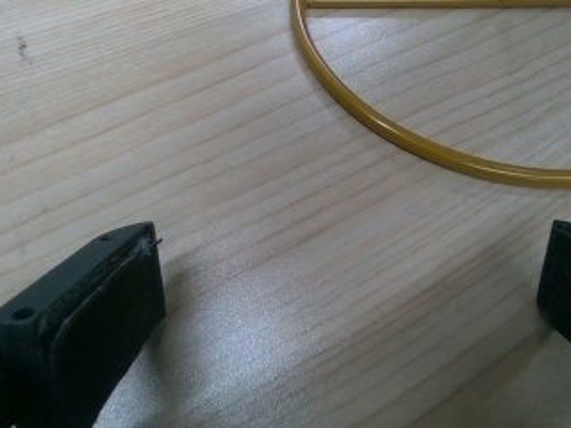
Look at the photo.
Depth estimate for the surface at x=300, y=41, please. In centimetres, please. 13.8
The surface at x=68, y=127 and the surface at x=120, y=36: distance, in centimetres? 4.4
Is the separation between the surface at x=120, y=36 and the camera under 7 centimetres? No
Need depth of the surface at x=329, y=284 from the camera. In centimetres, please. 10.2
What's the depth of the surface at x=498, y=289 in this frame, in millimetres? 98
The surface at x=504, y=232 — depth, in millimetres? 105
